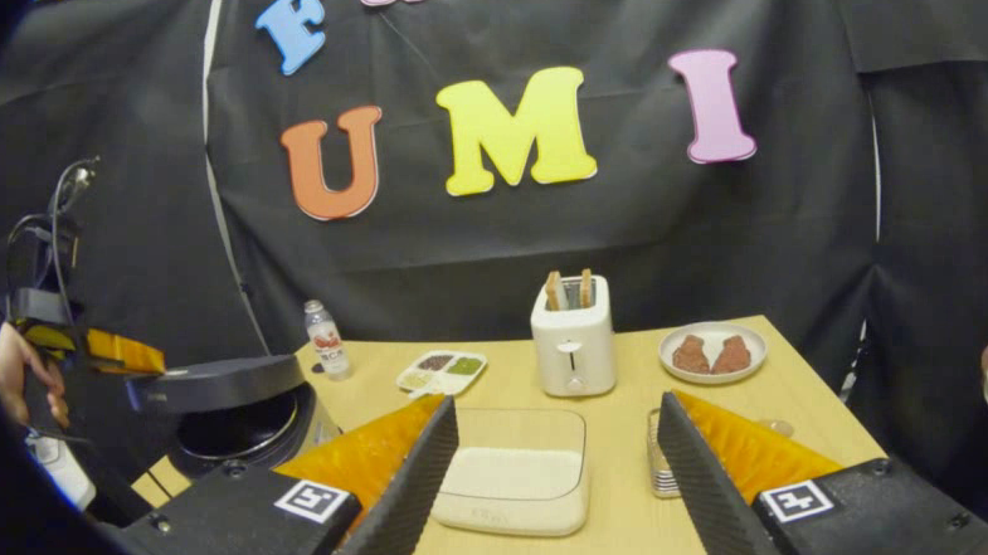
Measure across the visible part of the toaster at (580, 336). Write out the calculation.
Physical size ≈ 11.9 cm
Edge pixels: (534, 340), (612, 334)
Size in pixels = √((612 - 534)² + (340 - 334)²) = 78 px
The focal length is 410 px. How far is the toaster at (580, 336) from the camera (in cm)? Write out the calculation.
Depth = focal length · physical size / size in pixels = 410 · 11.9 / 78 = 62.6 cm
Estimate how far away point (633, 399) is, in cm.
59.9
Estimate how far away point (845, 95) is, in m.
0.811
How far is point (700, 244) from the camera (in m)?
0.919
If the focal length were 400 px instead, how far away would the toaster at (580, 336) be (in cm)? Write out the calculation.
Depth = focal length · physical size / size in pixels = 400 · 11.9 / 78 = 61.0 cm
